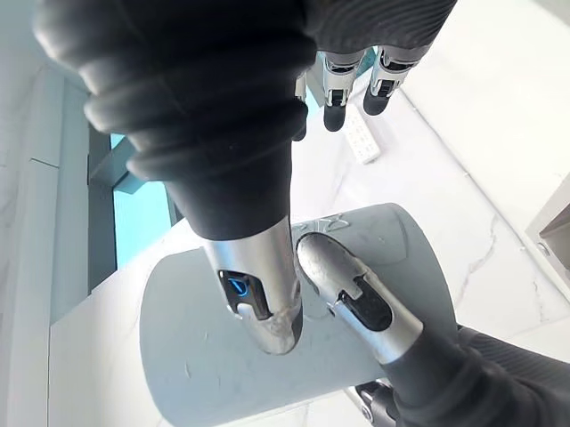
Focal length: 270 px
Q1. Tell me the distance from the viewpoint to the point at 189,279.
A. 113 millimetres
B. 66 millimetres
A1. A. 113 millimetres

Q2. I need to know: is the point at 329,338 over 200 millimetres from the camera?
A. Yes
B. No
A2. B. No

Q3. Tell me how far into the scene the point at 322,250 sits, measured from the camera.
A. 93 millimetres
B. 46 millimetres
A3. A. 93 millimetres

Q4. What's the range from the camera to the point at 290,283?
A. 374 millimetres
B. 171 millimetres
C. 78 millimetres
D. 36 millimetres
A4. C. 78 millimetres

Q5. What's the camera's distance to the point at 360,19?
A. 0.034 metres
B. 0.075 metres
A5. B. 0.075 metres

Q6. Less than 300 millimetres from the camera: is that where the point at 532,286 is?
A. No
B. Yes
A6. A. No

